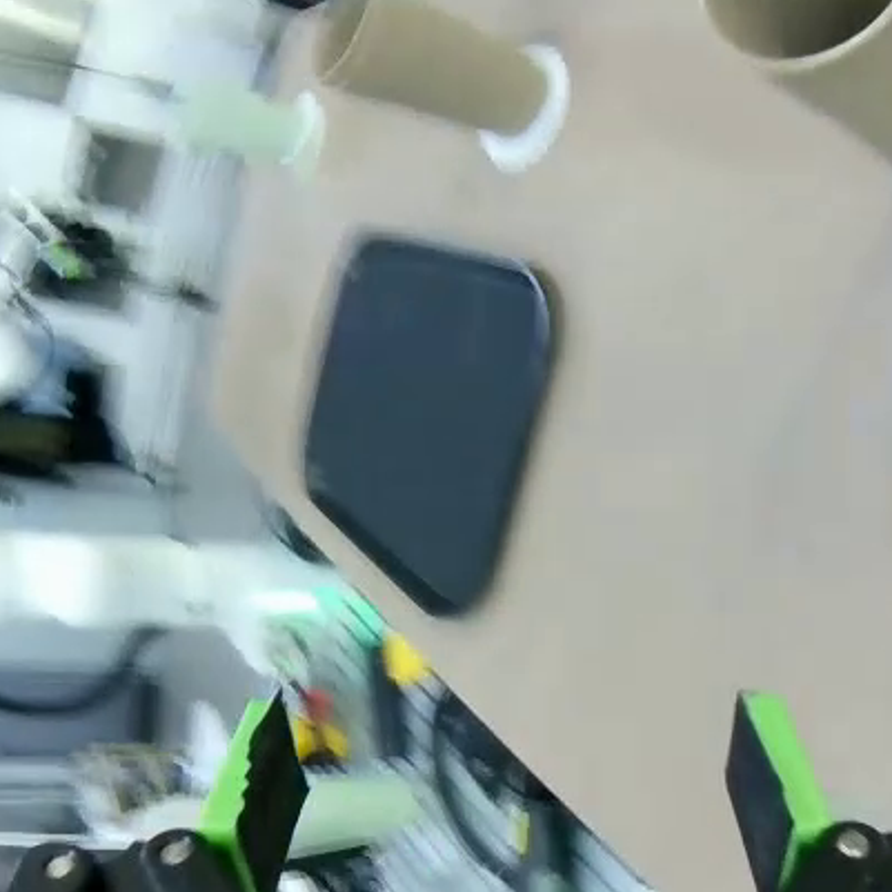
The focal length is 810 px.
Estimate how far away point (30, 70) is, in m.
3.048
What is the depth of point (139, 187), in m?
3.592
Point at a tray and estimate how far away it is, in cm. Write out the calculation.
Location: (425, 417)
Endpoints: (387, 575), (464, 252)
Size in the image = sqrt((464 - 387)^2 + (575 - 252)^2) = 332 px
True size ≈ 26.4 cm
Depth = focal length * true size / size in the image = 810 * 26.4 / 332 = 64.4 cm
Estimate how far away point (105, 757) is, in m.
3.140
